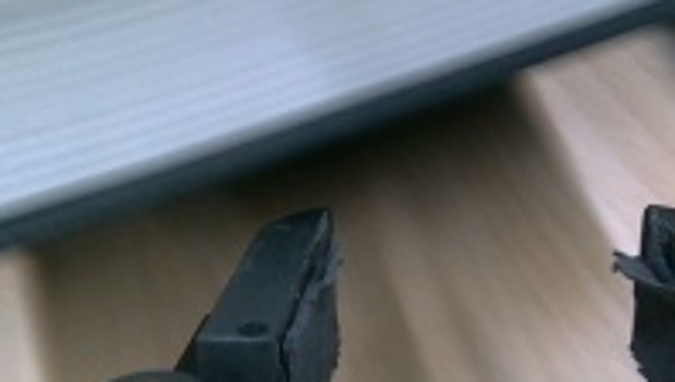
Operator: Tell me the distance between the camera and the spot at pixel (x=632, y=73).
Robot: From the viewpoint of this photo, the spot at pixel (x=632, y=73) is 16.7 cm away.
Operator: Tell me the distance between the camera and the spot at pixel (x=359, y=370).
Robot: From the viewpoint of this photo, the spot at pixel (x=359, y=370) is 13.0 cm away.
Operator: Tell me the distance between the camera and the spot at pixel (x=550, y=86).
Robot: From the viewpoint of this photo, the spot at pixel (x=550, y=86) is 16.5 cm away.
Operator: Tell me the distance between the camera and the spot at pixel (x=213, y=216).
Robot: From the viewpoint of this photo, the spot at pixel (x=213, y=216) is 15.0 cm away.
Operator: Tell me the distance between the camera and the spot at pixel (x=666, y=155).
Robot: From the viewpoint of this photo, the spot at pixel (x=666, y=155) is 15.3 cm away.
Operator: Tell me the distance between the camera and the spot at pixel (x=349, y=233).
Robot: From the viewpoint of this photo, the spot at pixel (x=349, y=233) is 14.7 cm away.
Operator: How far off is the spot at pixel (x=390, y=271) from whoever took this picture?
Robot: From where the picture was taken, the spot at pixel (x=390, y=271) is about 14.1 cm away.
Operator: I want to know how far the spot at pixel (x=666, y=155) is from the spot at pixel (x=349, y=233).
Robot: The straight-line distance between the spot at pixel (x=666, y=155) and the spot at pixel (x=349, y=233) is 7.0 cm.
